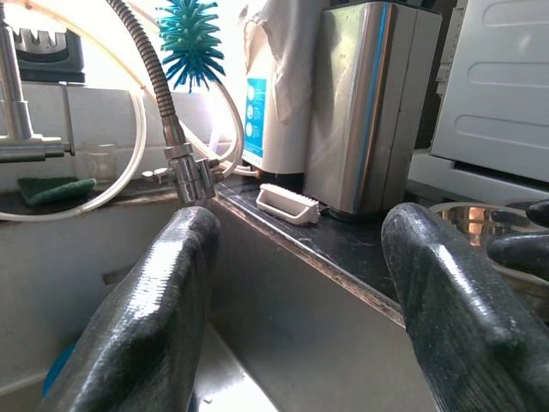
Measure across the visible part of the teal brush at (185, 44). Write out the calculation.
Physical span ~ 5.0 cm
Opposite edges: (162, 47), (219, 41)
Span in pixels = sqrt((219 - 162)**2 + (47 - 41)**2) = 57 px
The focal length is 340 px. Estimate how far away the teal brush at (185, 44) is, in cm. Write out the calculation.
Depth = focal length * physical span / span in pixels = 340 * 5.0 / 57 = 29.8 cm
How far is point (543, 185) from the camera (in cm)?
48.2
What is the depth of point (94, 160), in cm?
40.8
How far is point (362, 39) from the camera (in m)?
0.339
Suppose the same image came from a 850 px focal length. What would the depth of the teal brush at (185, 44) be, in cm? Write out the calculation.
Depth = focal length * physical span / span in pixels = 850 * 5.0 / 57 = 74.6 cm
